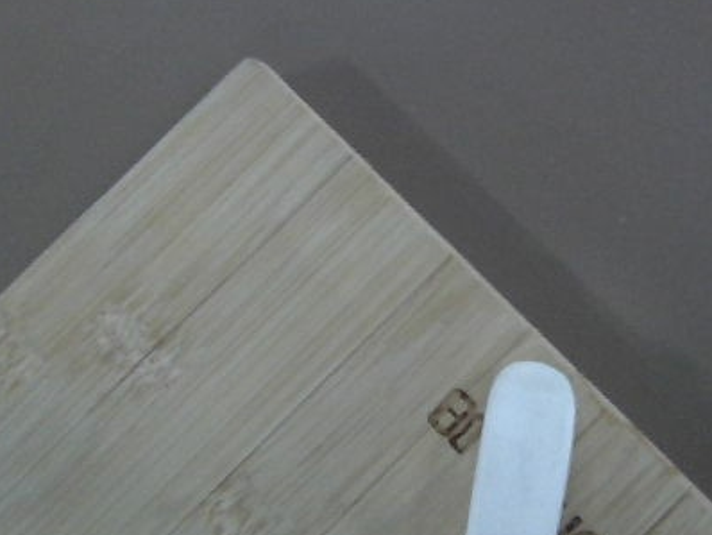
point column 301, row 503 / point column 262, row 136 distance (centimeters)	8
range to point column 364, row 163 (centimeters)	18
camera-to-point column 262, row 136 distance (centimeters)	18
point column 535, row 67 camera depth (centimeters)	19
point column 326, row 498 observed depth (centimeters)	17
point column 607, row 471 observed depth (centimeters)	16
